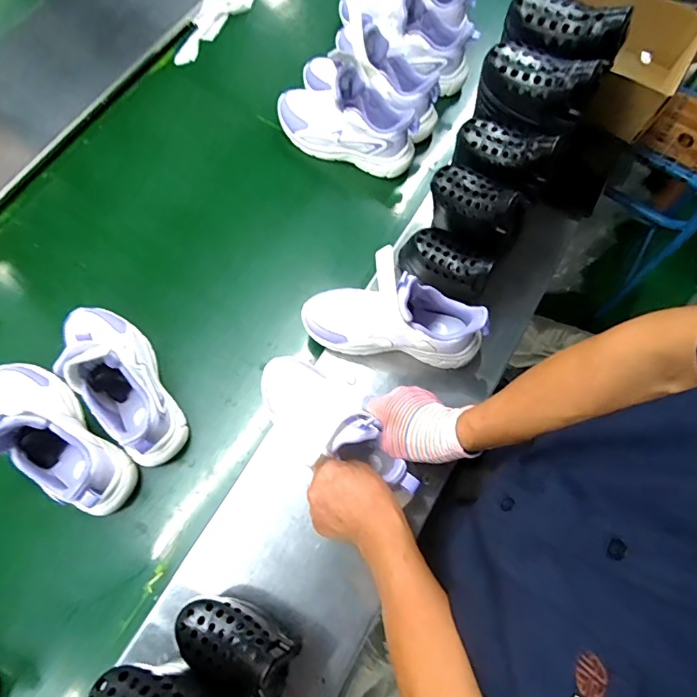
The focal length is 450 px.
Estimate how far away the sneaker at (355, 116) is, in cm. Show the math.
Opposite edges: (302, 72), (411, 162)
True size across the view ≈ 23.1 cm
Size in pixels = √((411 - 302)² + (162 - 72)²) = 141 px
Depth = focal length · true size / size in pixels = 450 · 23.1 / 141 = 73.7 cm
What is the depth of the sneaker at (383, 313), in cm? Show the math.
Opposite edges: (301, 309), (488, 319)
True size across the view ≈ 24.2 cm
Size in pixels = √((488 - 301)² + (319 - 309)²) = 187 px
Depth = focal length · true size / size in pixels = 450 · 24.2 / 187 = 58.2 cm
